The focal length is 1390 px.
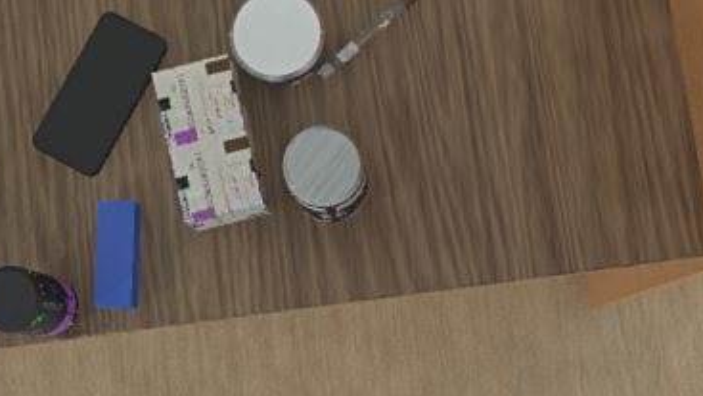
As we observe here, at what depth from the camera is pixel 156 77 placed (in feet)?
3.843

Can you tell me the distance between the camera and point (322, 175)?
110.7 cm

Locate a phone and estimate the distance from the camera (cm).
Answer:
(100,94), 123.7 cm

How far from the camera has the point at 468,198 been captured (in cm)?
122.3

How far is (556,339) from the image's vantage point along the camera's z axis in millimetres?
1991

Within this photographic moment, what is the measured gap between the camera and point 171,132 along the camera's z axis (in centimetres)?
116.5

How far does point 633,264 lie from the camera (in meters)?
1.213

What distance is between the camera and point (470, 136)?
1.230 meters
